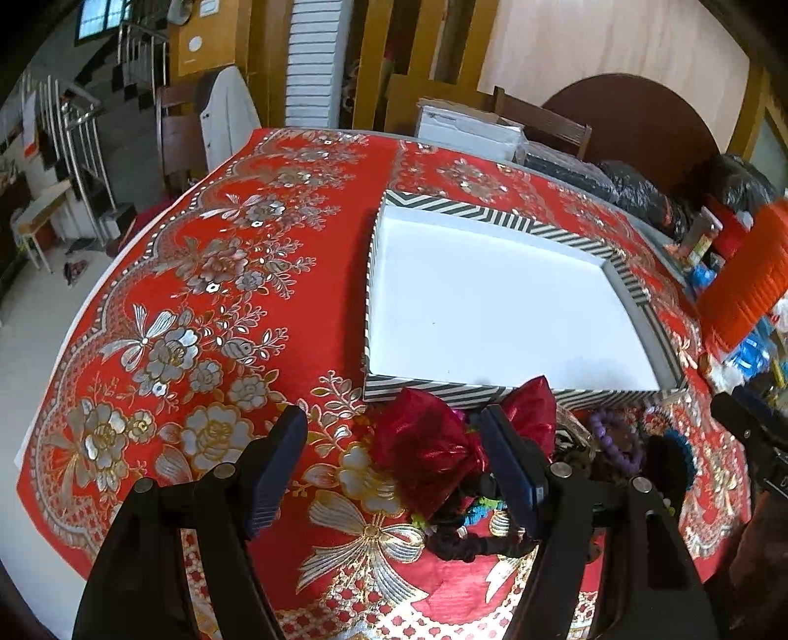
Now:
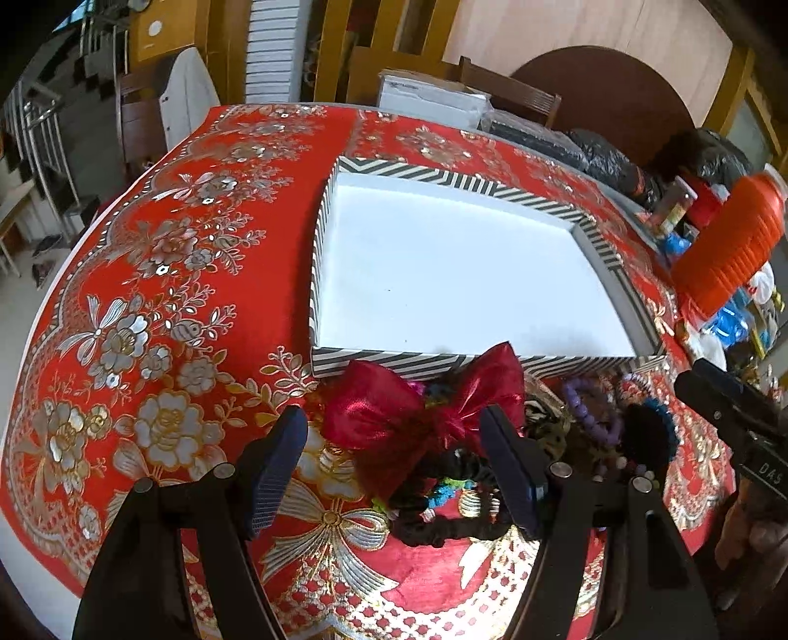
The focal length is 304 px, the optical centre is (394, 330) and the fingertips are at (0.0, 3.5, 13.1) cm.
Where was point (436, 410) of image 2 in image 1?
[475, 436]
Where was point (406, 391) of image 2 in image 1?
[451, 418]
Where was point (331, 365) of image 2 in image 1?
[382, 391]
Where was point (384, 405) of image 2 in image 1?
[430, 430]
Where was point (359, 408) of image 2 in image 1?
[406, 432]
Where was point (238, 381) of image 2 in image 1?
[289, 400]
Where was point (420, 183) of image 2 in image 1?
[462, 219]
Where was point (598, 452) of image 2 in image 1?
[619, 479]
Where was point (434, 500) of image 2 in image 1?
[468, 518]
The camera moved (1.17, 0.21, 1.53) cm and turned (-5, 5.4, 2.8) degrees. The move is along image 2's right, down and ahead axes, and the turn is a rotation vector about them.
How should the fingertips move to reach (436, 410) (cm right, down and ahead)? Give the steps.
Same point in image 1: (475, 436)
Lens distortion: too large to triangulate
Depth by eye ≈ 14.1 cm
Right of the camera = (x − centre x) × depth / focal length = (436 − 394) × 14.1 / 304 = 1.9 cm
Down from the camera = (y − centre y) × depth / focal length = (410 − 330) × 14.1 / 304 = 3.7 cm
From the fingertips = (right, down, depth) − fingertips = (1.9, 3.7, 14.1) − (0.0, 3.5, 13.1) = (1.9, 0.2, 1.0) cm
Would the fingertips close on that exact spot? maybe
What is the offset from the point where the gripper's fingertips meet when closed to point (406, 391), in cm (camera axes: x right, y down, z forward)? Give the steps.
Same point in image 1: (451, 418)
Lens distortion: too large to triangulate
Depth by eye ≈ 14.4 cm
Right of the camera = (x − centre x) × depth / focal length = (406 − 394) × 14.4 / 304 = 0.6 cm
Down from the camera = (y − centre y) × depth / focal length = (391 − 330) × 14.4 / 304 = 2.9 cm
From the fingertips = (right, down, depth) − fingertips = (0.6, 2.9, 14.4) − (0.0, 3.5, 13.1) = (0.6, -0.6, 1.3) cm
Would the fingertips close on that exact spot? maybe
